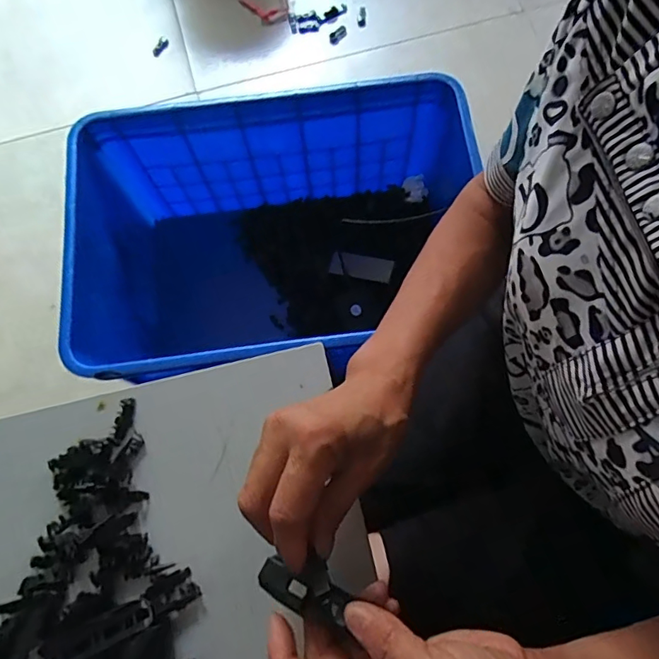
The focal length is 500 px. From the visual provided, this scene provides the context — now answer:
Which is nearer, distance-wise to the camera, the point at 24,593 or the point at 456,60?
the point at 24,593

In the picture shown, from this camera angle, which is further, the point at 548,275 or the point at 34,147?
the point at 34,147

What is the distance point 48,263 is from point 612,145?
1124 millimetres

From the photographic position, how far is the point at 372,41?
1.192 m

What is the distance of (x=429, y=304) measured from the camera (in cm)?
35.3

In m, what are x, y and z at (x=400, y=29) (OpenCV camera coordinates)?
(0.173, -0.725, 1.196)

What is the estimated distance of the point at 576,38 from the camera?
0.239m

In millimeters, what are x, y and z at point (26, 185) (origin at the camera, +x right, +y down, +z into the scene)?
(-683, -324, 1137)

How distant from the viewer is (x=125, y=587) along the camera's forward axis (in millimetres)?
343

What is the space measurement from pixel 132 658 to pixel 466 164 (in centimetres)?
84.4

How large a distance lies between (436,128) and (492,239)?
0.529m

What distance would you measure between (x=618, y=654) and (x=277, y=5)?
1.388 m

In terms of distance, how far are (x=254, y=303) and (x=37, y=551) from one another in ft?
2.160

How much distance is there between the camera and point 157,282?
905mm

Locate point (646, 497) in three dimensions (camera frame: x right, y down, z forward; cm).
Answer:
(14.9, 7.9, 23.2)

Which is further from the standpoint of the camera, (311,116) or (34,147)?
(34,147)

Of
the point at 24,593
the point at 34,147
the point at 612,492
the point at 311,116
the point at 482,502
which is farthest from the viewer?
the point at 34,147

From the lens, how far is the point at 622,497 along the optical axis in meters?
0.250

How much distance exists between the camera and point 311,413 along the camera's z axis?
0.897 feet

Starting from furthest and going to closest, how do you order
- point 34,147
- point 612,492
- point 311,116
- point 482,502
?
point 34,147 > point 311,116 > point 482,502 > point 612,492

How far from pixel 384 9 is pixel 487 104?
35.5cm

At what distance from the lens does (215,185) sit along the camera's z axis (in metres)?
0.955

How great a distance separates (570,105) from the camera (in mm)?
244
